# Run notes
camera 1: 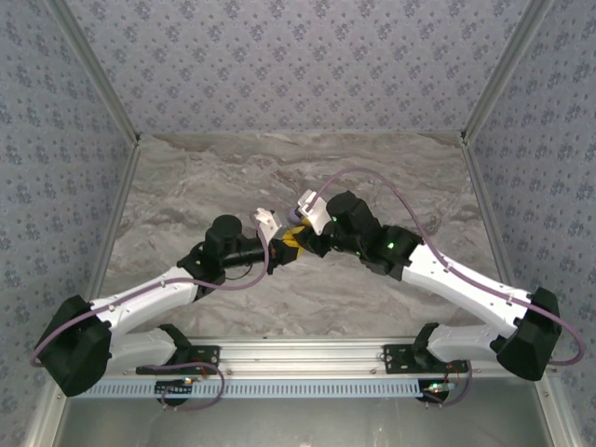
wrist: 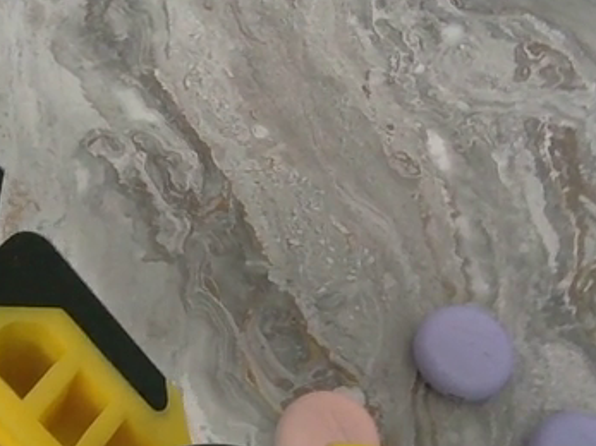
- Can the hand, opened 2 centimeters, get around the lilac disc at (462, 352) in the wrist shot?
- No.
